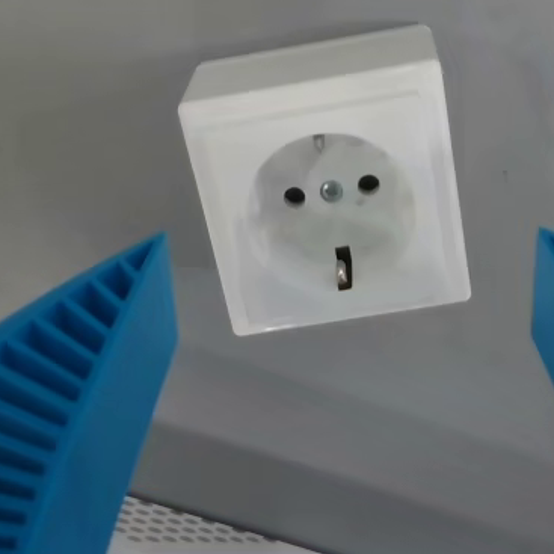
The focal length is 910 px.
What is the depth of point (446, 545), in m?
0.316
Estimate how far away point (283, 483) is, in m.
0.306
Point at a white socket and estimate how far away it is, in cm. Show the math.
Pixel: (320, 151)
Edge pixels: (302, 47), (349, 318)
Size in the image = sqrt((349 - 302)^2 + (318 - 47)^2) = 275 px
Physical size: about 7.2 cm
Depth = focal length * physical size / size in the image = 910 * 7.2 / 275 = 23.8 cm
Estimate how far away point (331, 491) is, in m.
0.307
